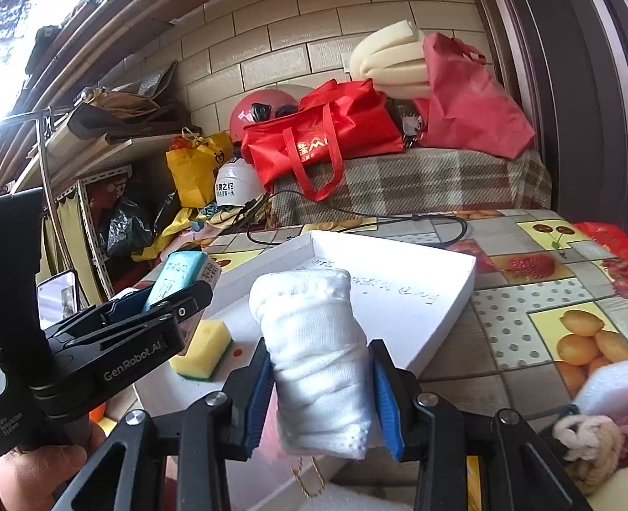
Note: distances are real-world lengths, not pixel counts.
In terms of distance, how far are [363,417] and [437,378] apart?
0.424 ft

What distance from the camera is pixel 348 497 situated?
111 mm

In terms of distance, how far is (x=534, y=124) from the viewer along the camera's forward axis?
0.523 metres

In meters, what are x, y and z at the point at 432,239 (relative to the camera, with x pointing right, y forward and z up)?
(0.191, 0.428, 0.027)

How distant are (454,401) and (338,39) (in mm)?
1081

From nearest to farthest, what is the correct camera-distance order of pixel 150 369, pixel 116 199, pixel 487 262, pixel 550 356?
pixel 150 369 → pixel 550 356 → pixel 487 262 → pixel 116 199

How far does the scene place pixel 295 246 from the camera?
15.83 inches

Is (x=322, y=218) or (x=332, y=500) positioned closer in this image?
(x=332, y=500)

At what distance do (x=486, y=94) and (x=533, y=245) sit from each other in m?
0.395

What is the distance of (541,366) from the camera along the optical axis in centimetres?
15.5

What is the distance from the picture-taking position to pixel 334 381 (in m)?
0.089

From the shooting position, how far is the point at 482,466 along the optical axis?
0.169ft

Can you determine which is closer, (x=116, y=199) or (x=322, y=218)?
(x=322, y=218)

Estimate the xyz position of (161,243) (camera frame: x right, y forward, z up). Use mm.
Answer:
(-558, 926, 51)

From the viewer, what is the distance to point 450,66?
48.6 cm

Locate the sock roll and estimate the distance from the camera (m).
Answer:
(316, 357), 0.095 m

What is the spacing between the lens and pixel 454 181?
22.66 inches

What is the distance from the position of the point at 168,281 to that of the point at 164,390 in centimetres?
11.0
